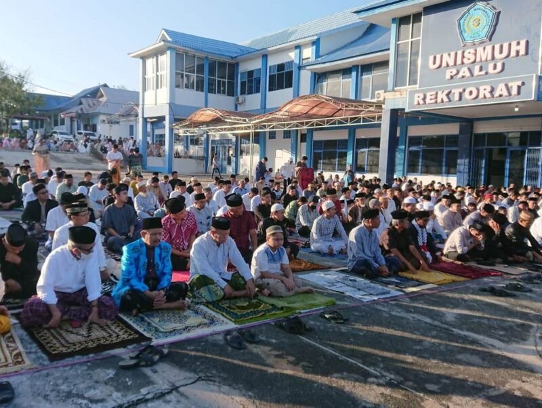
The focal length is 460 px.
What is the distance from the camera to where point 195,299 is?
5.24 metres

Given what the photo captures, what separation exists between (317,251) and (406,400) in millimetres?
5307

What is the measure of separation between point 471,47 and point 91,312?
13371mm

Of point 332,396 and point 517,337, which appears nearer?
point 332,396

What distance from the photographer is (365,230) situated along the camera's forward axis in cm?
684

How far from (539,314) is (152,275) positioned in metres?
4.50

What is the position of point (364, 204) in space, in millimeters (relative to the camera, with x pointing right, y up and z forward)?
(1976, -7, 9789)

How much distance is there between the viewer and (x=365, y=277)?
671 cm

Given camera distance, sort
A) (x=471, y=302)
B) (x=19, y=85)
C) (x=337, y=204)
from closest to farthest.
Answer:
(x=471, y=302) < (x=337, y=204) < (x=19, y=85)

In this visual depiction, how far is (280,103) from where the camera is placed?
25.2 metres

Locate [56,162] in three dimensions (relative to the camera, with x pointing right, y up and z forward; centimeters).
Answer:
(-1245, 238, 2680)

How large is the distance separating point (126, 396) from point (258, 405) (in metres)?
0.91

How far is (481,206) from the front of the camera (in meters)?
8.80

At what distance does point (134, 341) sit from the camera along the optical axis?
13.3ft

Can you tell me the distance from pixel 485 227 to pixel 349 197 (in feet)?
13.3

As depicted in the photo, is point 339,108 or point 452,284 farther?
point 339,108

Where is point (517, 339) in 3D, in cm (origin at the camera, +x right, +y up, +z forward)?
(248, -137, 464)

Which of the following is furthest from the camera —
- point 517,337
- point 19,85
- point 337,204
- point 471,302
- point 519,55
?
point 19,85

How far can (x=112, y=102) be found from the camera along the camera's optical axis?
1620 inches

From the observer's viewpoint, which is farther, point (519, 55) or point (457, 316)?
point (519, 55)

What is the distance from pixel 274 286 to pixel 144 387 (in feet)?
8.03

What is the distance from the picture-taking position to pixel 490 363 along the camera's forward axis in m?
4.03

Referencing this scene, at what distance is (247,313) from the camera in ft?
16.0
